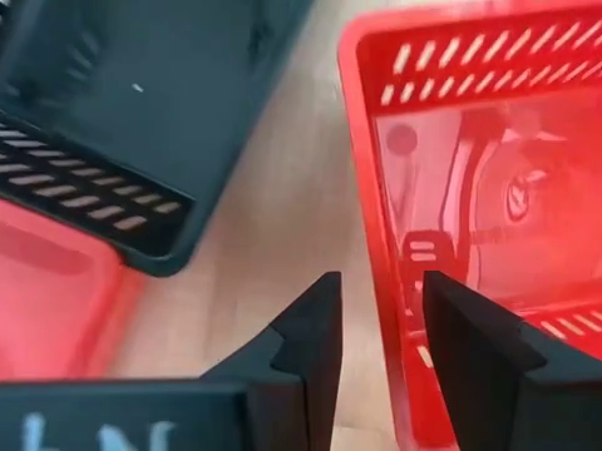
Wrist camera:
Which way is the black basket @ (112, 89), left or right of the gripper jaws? left
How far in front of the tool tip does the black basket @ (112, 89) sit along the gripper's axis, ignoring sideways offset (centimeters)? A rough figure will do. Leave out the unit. 6
